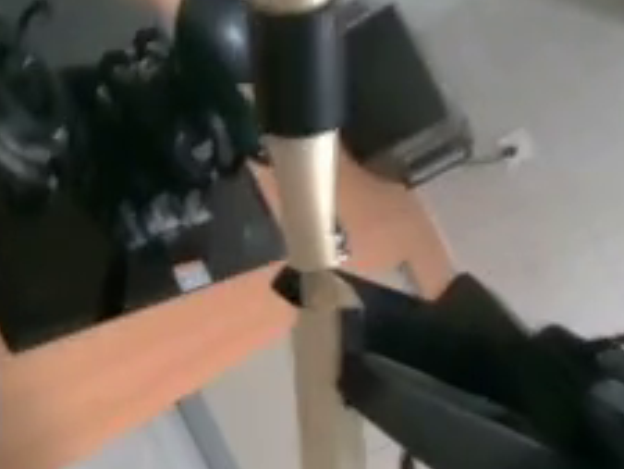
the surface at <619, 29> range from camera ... 205.0 centimetres
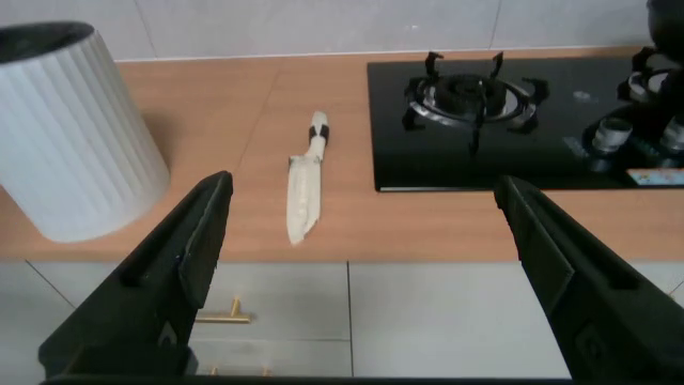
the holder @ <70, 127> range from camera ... 34.2 centimetres
